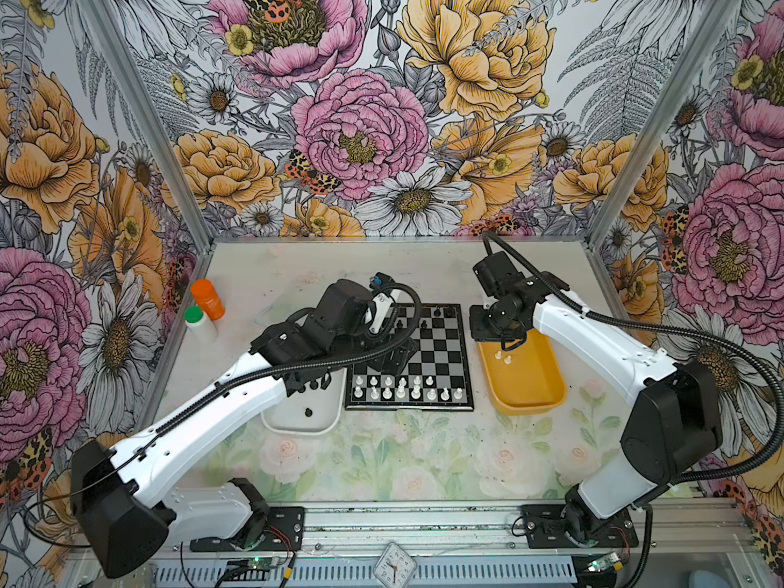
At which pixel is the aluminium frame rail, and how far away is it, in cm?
(332, 529), 76.5 cm
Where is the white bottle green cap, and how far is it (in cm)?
(204, 330), 97.1 cm
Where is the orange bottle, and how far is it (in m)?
(207, 297), 1.003 m
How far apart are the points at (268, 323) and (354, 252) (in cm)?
33.2
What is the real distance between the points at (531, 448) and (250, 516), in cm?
55.9
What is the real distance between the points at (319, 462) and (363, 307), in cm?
44.4
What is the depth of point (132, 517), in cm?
38.5
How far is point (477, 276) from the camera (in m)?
0.734
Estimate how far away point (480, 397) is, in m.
0.921
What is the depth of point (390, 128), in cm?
101.6
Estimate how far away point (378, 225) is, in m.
1.260
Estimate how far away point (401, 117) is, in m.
0.997
